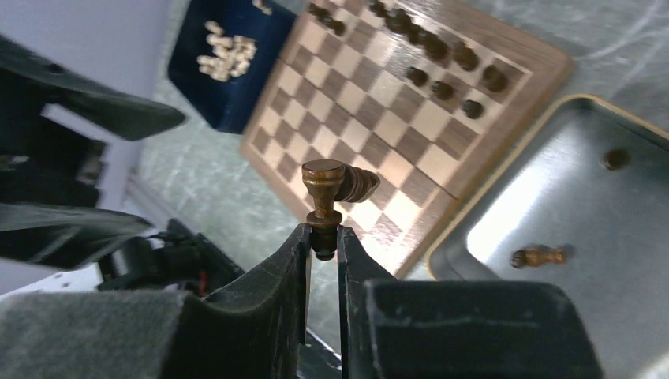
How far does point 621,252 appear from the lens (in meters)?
0.263

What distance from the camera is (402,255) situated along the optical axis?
0.345 m

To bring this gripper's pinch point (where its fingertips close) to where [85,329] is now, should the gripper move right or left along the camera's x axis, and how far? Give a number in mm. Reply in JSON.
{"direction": "left", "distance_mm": 18}

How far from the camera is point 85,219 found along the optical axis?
184mm

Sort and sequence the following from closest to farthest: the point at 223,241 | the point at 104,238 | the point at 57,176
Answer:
1. the point at 104,238
2. the point at 57,176
3. the point at 223,241

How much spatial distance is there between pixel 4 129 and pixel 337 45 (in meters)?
0.299

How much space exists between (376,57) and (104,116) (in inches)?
9.95

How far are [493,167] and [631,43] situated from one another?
0.135m

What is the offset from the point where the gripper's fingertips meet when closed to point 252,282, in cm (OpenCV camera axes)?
(-1.6, 0.4, -6.6)

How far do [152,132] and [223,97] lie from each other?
1.053 ft

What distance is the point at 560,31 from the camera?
287 millimetres

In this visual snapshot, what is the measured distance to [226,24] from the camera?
542 millimetres

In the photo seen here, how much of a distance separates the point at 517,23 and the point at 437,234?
20.6 centimetres

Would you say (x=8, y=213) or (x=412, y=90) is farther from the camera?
(x=412, y=90)

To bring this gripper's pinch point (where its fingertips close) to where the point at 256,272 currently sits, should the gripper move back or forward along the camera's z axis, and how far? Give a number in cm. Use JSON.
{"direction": "back", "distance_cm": 5.9}

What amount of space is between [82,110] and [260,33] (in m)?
0.324

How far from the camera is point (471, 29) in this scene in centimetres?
30.4

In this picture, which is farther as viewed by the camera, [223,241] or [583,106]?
[223,241]

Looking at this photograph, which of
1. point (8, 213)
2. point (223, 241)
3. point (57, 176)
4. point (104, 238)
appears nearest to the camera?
point (8, 213)

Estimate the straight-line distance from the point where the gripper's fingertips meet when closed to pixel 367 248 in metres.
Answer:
0.227

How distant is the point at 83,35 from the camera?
1.893 ft

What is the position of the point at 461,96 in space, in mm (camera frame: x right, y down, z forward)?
(110, -83, 310)

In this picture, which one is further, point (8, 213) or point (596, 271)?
point (596, 271)

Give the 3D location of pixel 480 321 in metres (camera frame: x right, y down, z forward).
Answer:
(0.013, 0.012, 0.032)

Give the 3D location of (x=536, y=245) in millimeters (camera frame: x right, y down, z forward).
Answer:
(170, 51, 296)

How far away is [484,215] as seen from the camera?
32.0 cm

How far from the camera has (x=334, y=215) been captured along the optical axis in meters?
0.143
